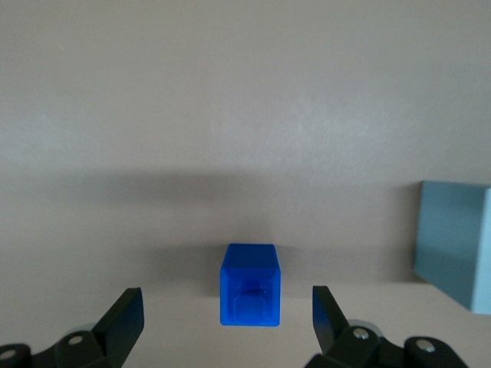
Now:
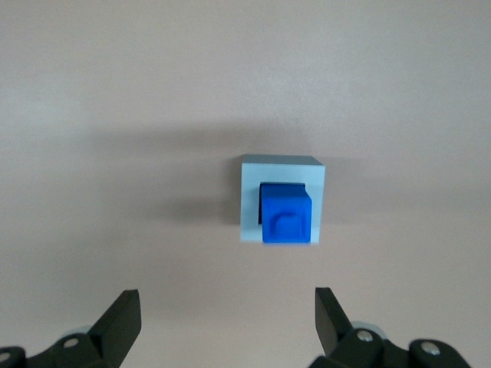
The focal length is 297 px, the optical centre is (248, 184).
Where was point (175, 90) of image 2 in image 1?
[333, 88]
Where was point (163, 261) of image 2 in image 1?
[282, 339]
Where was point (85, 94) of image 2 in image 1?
[201, 88]
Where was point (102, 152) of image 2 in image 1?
[213, 171]
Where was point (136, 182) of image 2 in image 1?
[257, 219]
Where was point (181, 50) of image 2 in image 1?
[348, 34]
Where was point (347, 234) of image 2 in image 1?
out of view
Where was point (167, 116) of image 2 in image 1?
[317, 125]
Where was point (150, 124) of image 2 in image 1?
[291, 135]
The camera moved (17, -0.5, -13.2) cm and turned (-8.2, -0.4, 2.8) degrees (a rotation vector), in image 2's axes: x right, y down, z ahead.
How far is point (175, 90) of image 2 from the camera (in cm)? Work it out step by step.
Match in image 1: (333, 88)
Lens distortion: small
With the camera's turn undone = (333, 88) rotated by (8.2, 0.4, -2.8) degrees = (334, 34)
Shift in x = 334 - 175 = 159 px
Pixels from centre = 334 - 248 = 86 px
Depth = (focal length * move right - pixels from centre * move ahead) / shift = (297 * 17 - 86 * (-13.2)) / 159 = (5049 - (-1135.2)) / 159 = 6184.2 / 159 = 38.9 cm
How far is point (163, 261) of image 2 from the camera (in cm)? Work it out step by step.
Match in image 1: (282, 339)
Lens distortion: small
With the camera's turn undone = (282, 339) rotated by (8.2, 0.4, -2.8) degrees = (288, 287)
Shift in x = 288 - 163 = 125 px
Pixels from centre = 288 - 248 = 40 px
Depth = (focal length * move right - pixels from centre * move ahead) / shift = (297 * 17 - 40 * (-13.2)) / 125 = (5049 - (-528)) / 125 = 5577 / 125 = 44.6 cm
